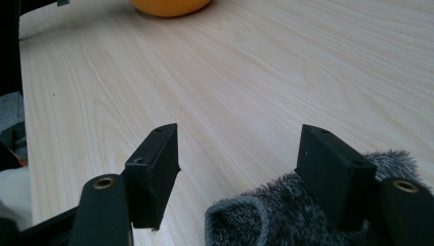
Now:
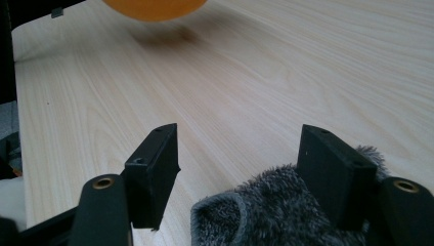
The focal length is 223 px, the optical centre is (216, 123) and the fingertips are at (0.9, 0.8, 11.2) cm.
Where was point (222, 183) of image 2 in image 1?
[237, 185]
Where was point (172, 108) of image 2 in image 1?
[182, 102]
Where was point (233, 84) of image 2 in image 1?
[247, 79]
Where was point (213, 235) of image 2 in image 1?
[228, 240]
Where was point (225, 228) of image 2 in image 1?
[241, 233]
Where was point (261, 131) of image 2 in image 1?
[277, 130]
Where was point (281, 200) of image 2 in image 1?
[303, 206]
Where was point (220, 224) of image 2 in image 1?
[236, 229]
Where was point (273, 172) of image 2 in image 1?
[295, 176]
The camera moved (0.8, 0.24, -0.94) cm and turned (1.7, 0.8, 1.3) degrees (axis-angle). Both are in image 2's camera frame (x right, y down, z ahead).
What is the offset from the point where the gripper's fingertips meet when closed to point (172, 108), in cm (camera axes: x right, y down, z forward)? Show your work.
Same point in image 1: (182, 102)
Lens distortion: small
With the camera's turn undone = (182, 102) rotated by (-1.7, -0.8, -1.3) degrees = (178, 109)
Shift in x = 178 - 172 = 6 px, too small to triangulate
Depth ≈ 21.2 cm
Right of the camera = (x - centre x) × depth / focal length = (172 - 216) × 21.2 / 223 = -4.2 cm
Down from the camera = (y - centre y) × depth / focal length = (108 - 123) × 21.2 / 223 = -1.4 cm
From the fingertips = (right, down, depth) - fingertips = (-4.2, -1.4, 21.2) - (0.9, 0.8, 11.2) = (-5.1, -2.2, 10.0) cm
Would closing now pinch that exact spot? no
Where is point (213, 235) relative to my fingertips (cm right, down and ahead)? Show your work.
Same point in image 1: (228, 240)
Lens distortion: small
With the camera's turn undone = (228, 240) rotated by (-1.7, -0.8, -1.3) degrees = (228, 248)
Shift in x = 228 - 213 = 15 px
Pixels from centre = 228 - 216 = 12 px
Depth = (focal length × move right - pixels from centre × move ahead) / shift = (223 × 0.8 - 12 × (-0.94)) / 15 = (178.4 - (-11.28)) / 15 = 189.68 / 15 = 12.6 cm
Right of the camera = (x - centre x) × depth / focal length = (213 - 216) × 12.6 / 223 = -0.2 cm
Down from the camera = (y - centre y) × depth / focal length = (235 - 123) × 12.6 / 223 = 6.3 cm
From the fingertips = (right, down, depth) - fingertips = (-0.2, 6.3, 12.6) - (0.9, 0.8, 11.2) = (-1.1, 5.5, 1.4) cm
Would closing now pinch that exact spot? no
